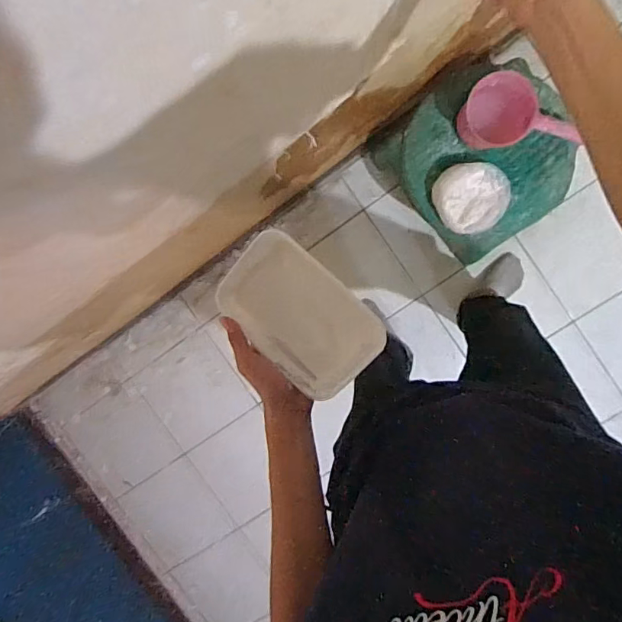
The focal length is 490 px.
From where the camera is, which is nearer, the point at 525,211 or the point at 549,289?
the point at 525,211

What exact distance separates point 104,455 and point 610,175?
5.396 feet

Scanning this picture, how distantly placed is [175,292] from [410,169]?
803mm

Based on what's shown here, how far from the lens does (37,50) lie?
1.004ft

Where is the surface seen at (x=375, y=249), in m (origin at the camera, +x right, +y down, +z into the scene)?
(0.187, -0.180, 1.446)

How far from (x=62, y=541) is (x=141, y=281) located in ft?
2.69

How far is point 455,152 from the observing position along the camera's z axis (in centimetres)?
110.2

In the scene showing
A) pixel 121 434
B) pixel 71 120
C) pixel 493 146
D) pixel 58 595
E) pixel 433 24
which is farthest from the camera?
pixel 121 434

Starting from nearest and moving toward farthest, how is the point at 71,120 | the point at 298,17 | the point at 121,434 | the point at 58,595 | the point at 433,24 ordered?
1. the point at 71,120
2. the point at 298,17
3. the point at 433,24
4. the point at 58,595
5. the point at 121,434

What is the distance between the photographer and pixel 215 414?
5.484ft

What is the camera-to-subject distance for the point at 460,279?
1415mm

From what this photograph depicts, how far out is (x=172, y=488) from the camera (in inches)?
65.41

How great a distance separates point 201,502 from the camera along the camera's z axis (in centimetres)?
168.7

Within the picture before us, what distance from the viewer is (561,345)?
144.2cm

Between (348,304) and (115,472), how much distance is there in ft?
4.68

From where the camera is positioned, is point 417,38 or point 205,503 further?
point 205,503

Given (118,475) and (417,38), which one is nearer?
(417,38)

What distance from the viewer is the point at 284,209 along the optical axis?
4.649 feet

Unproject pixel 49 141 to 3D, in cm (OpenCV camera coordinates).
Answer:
(-21.4, -13.8, 40.0)

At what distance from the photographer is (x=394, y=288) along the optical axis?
4.791ft

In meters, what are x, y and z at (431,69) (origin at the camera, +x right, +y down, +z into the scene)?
(0.254, -0.509, 1.053)

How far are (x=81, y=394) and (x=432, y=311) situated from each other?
1.12 meters

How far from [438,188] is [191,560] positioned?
4.745 ft
